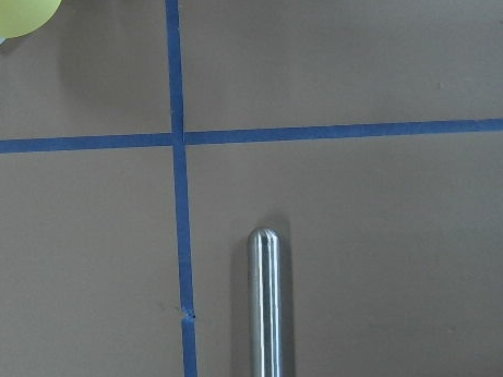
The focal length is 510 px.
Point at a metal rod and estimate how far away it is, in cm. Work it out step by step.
Pixel: (264, 252)
Endpoints: (252, 346), (280, 346)
Size in pixels = 280 - 252 = 28 px
Actual size: about 2.1 cm
Distance from the camera = focal length * actual size / size in pixels = 510 * 2.1 / 28 = 38.2 cm
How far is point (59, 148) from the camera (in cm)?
38.4
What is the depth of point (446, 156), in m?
0.397
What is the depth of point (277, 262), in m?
0.378
